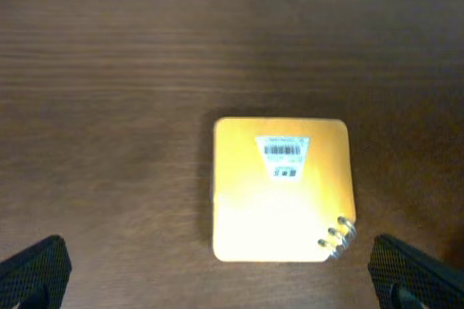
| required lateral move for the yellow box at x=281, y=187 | Right |
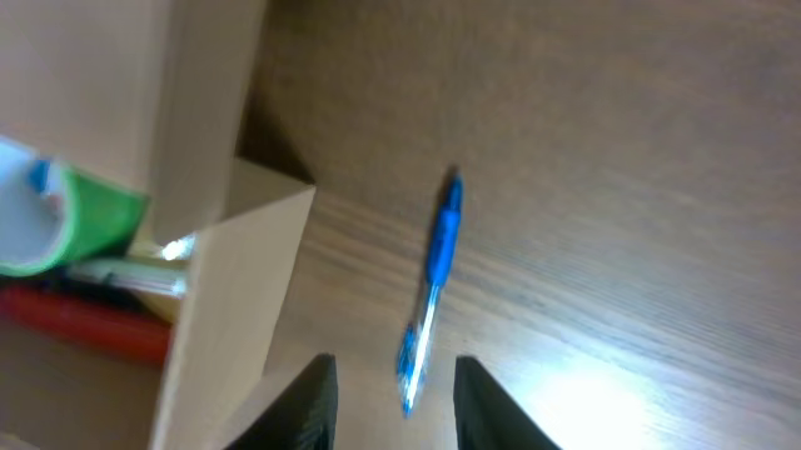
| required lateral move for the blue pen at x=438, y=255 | Right |
